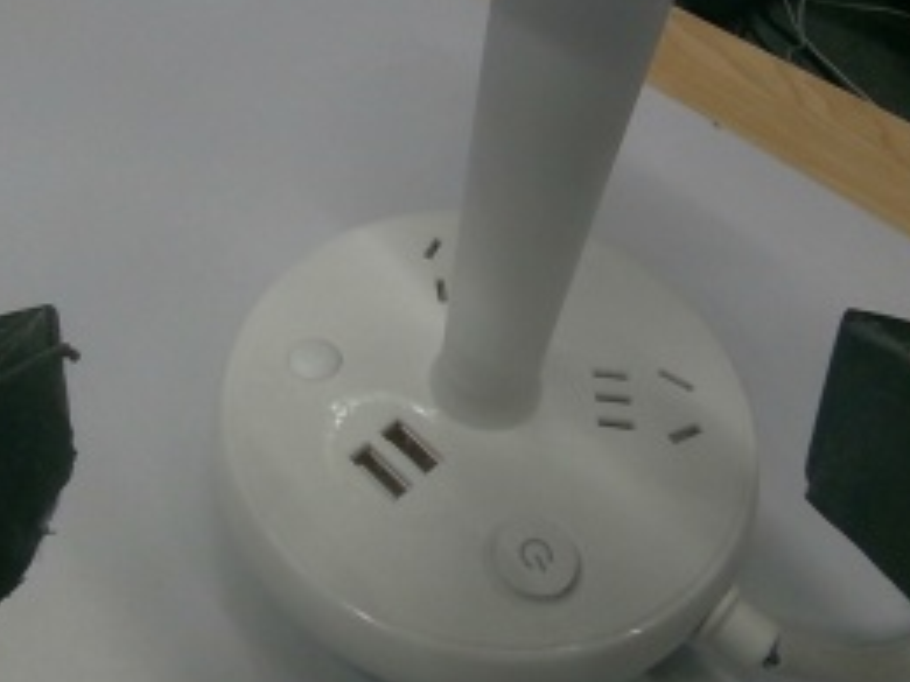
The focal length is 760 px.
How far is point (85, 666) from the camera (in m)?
0.154
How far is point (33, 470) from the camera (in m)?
0.078
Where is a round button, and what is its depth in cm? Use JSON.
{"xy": [537, 561], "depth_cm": 13.9}
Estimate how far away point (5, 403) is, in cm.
7.3
